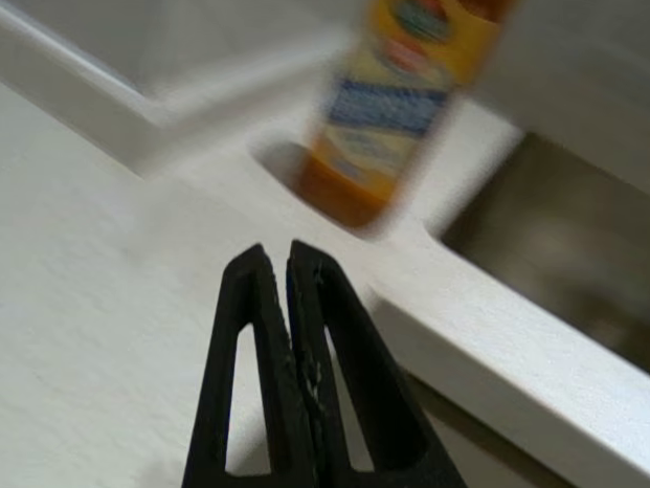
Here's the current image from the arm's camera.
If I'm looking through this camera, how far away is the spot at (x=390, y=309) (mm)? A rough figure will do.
364
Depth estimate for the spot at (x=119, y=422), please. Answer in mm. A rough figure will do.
252
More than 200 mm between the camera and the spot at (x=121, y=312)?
Yep
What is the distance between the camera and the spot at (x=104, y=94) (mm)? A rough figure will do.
386
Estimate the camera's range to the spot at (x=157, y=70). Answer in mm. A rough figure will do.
396
